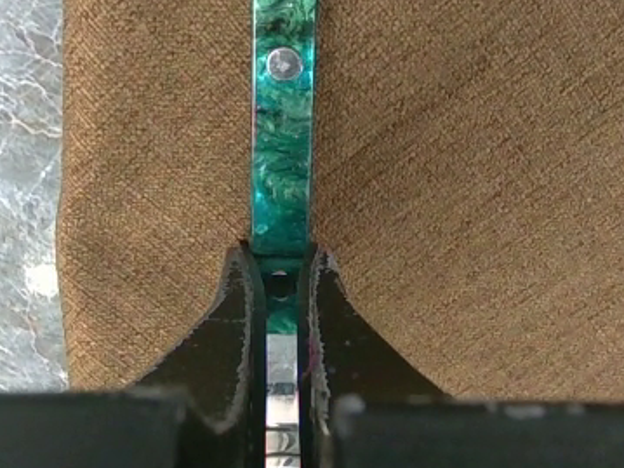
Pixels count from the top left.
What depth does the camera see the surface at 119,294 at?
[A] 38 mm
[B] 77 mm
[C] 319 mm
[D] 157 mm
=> [D]
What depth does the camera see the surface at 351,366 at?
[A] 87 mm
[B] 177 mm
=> [A]
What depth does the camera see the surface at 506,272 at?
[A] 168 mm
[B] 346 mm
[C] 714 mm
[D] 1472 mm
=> [A]
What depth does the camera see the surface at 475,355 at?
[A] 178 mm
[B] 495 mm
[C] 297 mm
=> [A]
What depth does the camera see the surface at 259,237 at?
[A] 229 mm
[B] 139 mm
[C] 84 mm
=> [B]
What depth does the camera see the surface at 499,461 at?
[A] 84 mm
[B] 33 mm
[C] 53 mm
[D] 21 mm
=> [B]
